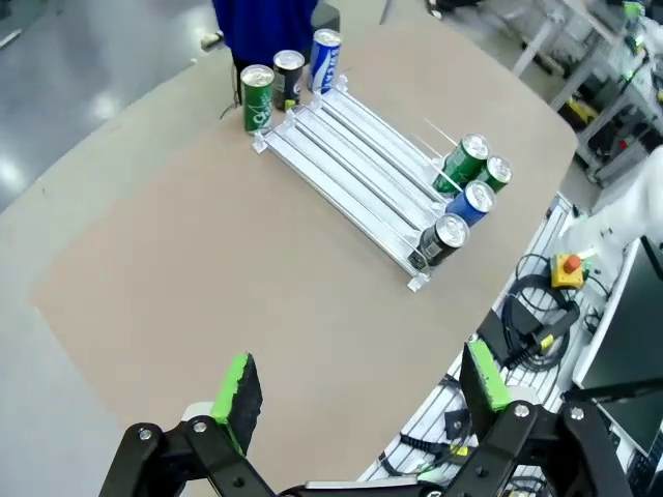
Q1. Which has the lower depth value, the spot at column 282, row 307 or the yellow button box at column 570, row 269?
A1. The spot at column 282, row 307.

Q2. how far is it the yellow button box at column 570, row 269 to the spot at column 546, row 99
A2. 2153 mm.

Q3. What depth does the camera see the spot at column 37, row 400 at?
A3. 1082 mm.

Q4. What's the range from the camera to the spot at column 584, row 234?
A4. 810 mm.

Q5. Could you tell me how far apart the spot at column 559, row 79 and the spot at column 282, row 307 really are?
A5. 3082 mm.

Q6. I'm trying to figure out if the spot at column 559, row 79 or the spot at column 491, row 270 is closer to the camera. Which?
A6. The spot at column 491, row 270.

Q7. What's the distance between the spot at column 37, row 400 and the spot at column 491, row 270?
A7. 1625 mm.

